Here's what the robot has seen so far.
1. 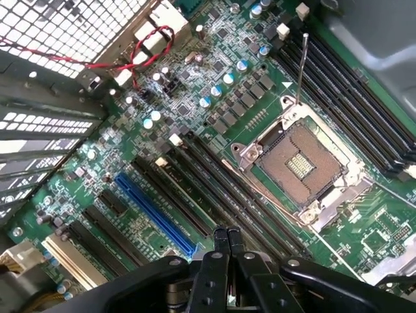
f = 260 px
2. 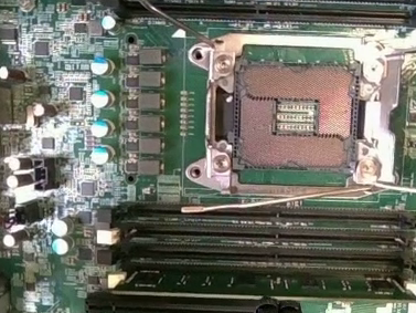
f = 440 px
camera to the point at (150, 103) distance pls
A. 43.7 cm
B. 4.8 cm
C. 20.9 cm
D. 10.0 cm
C
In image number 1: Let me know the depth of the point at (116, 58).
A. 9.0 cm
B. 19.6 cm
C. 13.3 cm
B
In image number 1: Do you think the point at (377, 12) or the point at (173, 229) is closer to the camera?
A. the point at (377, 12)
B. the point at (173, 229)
A
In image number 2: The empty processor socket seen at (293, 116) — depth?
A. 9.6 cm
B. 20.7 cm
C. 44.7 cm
B
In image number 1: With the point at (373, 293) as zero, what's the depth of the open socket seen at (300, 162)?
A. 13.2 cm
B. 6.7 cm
A
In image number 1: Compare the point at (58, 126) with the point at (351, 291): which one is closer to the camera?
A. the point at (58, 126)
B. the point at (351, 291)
B
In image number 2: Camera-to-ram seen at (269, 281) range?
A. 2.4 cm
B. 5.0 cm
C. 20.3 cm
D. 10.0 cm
C
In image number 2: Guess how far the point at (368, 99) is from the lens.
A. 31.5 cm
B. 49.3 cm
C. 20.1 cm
C
